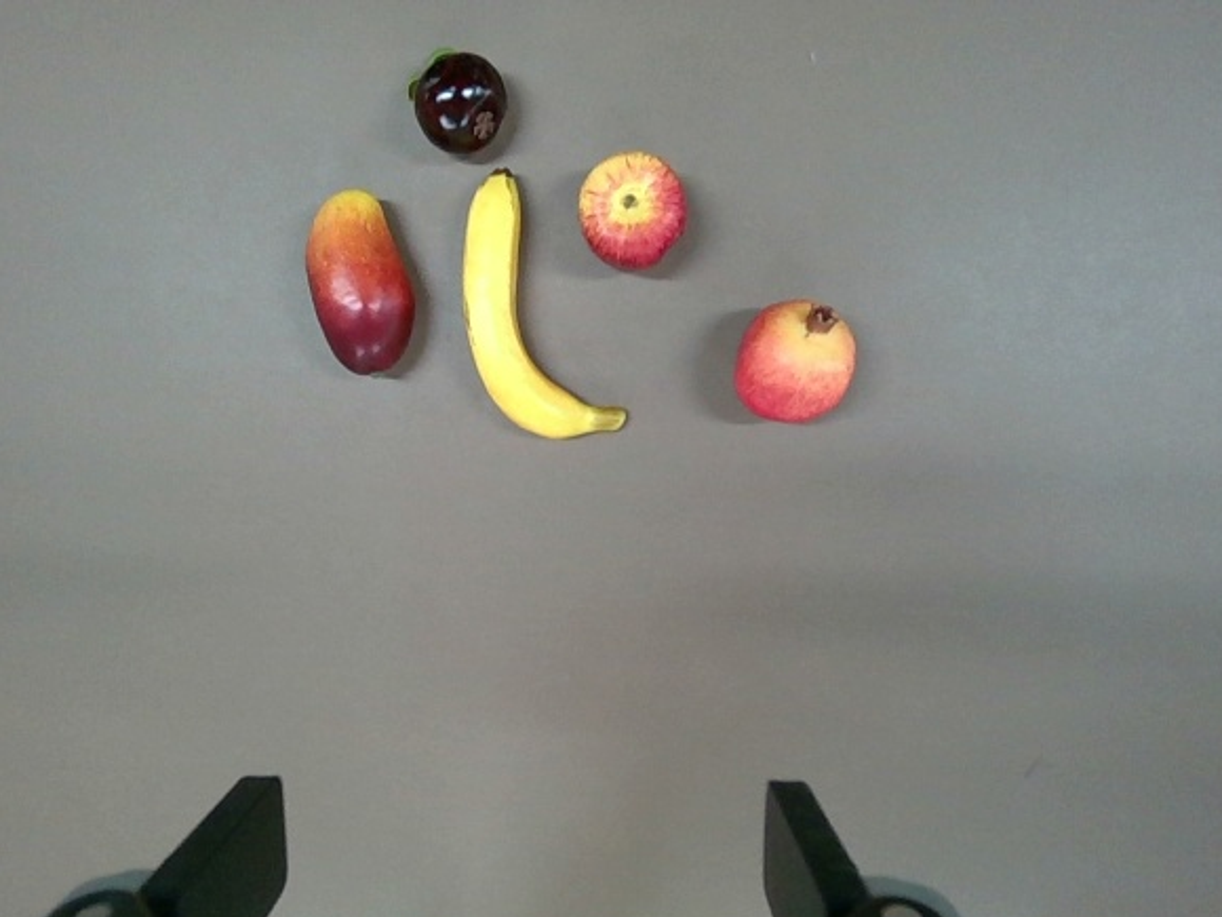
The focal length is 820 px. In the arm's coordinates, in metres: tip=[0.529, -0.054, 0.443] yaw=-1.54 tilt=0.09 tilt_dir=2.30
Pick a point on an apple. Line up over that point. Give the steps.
Apple: at (633, 207)
Spot straight below the gripper: (604, 509)
Gap right in the picture ≈ 0.024 m
Gap up in the picture ≈ 0.199 m
Picture right, in the arm's axes = (cos(yaw), sin(yaw)) = (cos(-1.54), sin(-1.54)) = (0.031, -1.000)
Picture up, in the arm's axes = (-sin(yaw), cos(yaw)) = (1.000, 0.031)
Move = gap right × picture right + gap up × picture up = 0.024 × (0.031, -1.000) + 0.199 × (1.000, 0.031) = (0.200, -0.018) m
Goal = tip + move = (0.529, -0.054) + (0.200, -0.018) = (0.729, -0.072) m
Length of the move = √(0.200² + (-0.018)²) = 0.201 m
Lined up before the move (within 0.02 m)? 0.201 ≥ 0.02, so no
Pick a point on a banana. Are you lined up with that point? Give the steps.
Banana: at (510, 317)
Spot straight below the gripper: (604, 509)
Gap right in the picture ≈ -0.060 m
Gap up in the picture ≈ 0.139 m
Picture right, in the arm's axes = (cos(yaw), sin(yaw)) = (cos(-1.54), sin(-1.54)) = (0.031, -1.000)
Picture up, in the arm's axes = (-sin(yaw), cos(yaw)) = (1.000, 0.031)
Move = gap right × picture right + gap up × picture up = -0.060 × (0.031, -1.000) + 0.139 × (1.000, 0.031) = (0.137, 0.064) m
Goal = tip + move = (0.529, -0.054) + (0.137, 0.064) = (0.666, 0.010) m
Length of the move = √(0.137² + 0.064²) = 0.151 m
Lined up (within 0.02 m)? 0.151 ≥ 0.02, so no
